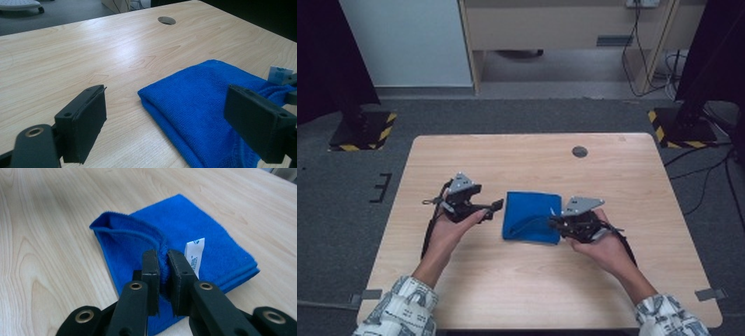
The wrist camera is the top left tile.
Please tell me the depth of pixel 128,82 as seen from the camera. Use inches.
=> 9.1 in from the camera.
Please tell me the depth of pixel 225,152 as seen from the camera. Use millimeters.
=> About 158 mm from the camera.
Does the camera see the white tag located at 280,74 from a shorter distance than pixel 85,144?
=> nope
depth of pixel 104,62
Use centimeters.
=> The camera is 25.8 cm from pixel 104,62.
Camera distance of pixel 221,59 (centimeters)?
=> Close to 30.8 cm.
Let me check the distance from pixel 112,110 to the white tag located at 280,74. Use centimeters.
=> roughly 19.9 cm
